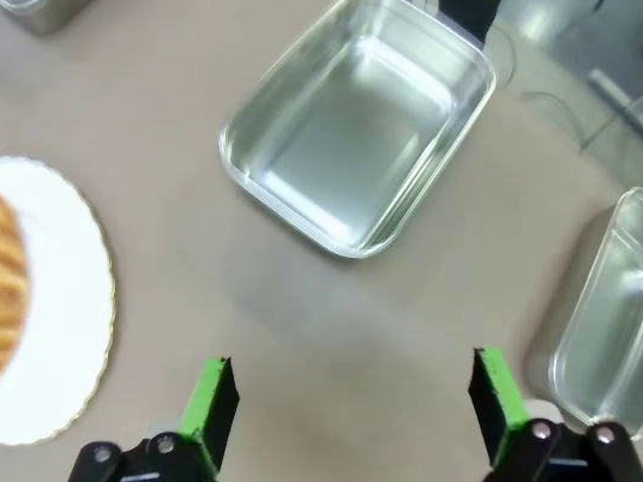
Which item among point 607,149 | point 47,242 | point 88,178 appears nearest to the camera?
point 47,242

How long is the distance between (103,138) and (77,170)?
33mm

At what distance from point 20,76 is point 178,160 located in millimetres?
192

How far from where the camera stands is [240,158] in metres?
0.294

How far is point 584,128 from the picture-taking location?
54.86 inches

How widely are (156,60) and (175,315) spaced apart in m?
0.210

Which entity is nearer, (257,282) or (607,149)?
(257,282)

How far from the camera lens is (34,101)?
308 mm

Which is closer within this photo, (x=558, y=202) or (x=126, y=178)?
(x=126, y=178)

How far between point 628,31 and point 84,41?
7.407ft

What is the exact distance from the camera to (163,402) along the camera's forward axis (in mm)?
279

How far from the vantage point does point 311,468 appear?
0.280 m

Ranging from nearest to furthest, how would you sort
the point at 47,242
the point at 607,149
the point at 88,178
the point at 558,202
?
the point at 47,242 → the point at 88,178 → the point at 558,202 → the point at 607,149

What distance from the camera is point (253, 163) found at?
1.019ft

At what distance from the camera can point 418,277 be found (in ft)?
1.026

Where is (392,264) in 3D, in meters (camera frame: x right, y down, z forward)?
(0.052, 0.017, 0.312)

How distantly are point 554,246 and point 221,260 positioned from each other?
0.266m

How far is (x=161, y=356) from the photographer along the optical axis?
0.285m

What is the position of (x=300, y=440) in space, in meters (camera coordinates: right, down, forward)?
(-0.015, 0.141, 0.284)

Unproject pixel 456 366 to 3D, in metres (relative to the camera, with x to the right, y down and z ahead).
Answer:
(0.100, 0.093, 0.303)

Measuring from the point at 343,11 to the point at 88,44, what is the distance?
0.747 feet

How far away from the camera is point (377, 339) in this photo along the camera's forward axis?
0.302 metres

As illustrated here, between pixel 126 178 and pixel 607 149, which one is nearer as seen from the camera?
pixel 126 178
